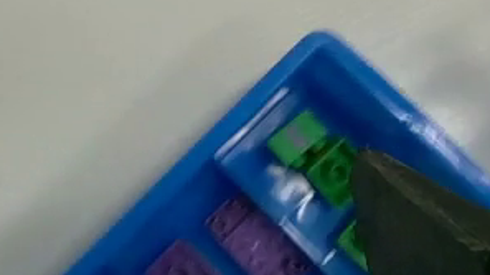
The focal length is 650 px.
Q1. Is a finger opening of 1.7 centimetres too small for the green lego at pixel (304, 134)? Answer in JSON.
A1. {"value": true}

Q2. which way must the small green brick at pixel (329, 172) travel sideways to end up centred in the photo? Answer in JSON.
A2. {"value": "left"}

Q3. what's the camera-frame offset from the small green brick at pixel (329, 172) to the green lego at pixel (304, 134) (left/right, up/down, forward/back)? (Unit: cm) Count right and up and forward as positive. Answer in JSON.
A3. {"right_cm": -1.5, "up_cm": 2.3, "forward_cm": 0.1}

